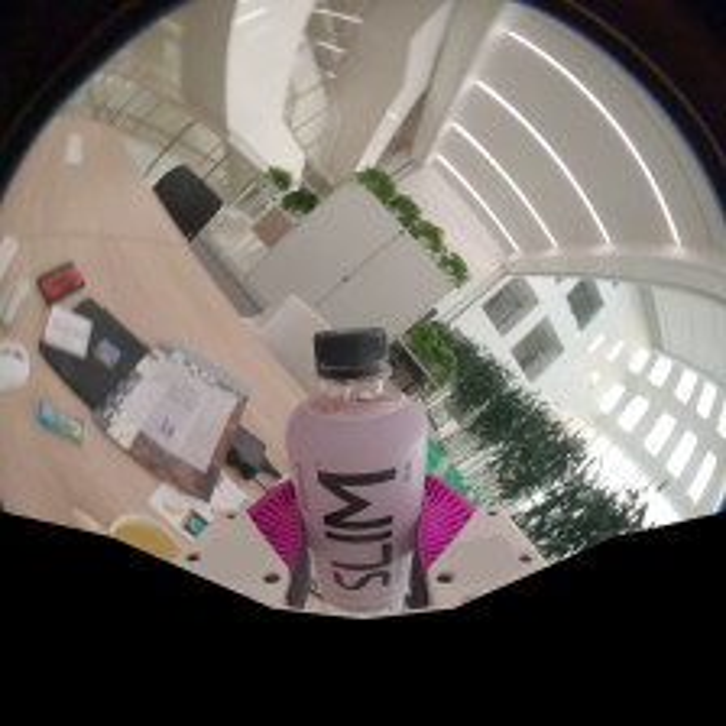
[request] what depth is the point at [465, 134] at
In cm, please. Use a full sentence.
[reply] From the viewpoint of this photo, the point at [465, 134] is 406.8 centimetres away.
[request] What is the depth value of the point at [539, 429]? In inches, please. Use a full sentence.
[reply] The point at [539, 429] appears at a camera distance of 107.2 inches.
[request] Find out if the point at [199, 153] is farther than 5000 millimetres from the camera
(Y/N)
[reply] N.
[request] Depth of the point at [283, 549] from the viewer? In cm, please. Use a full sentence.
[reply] From the lens, the point at [283, 549] is about 7.6 centimetres away.
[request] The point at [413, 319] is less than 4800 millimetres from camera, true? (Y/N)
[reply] Y.
